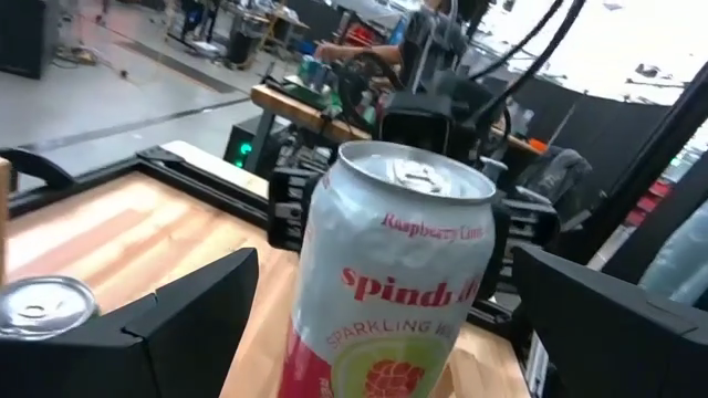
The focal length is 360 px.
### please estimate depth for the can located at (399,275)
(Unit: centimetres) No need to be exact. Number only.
10

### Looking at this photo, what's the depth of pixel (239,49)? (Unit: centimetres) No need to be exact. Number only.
509

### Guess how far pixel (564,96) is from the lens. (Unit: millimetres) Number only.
4006

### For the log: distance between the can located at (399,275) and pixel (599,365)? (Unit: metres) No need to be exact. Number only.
0.05

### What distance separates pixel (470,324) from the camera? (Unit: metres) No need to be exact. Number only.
0.65

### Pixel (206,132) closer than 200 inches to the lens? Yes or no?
yes

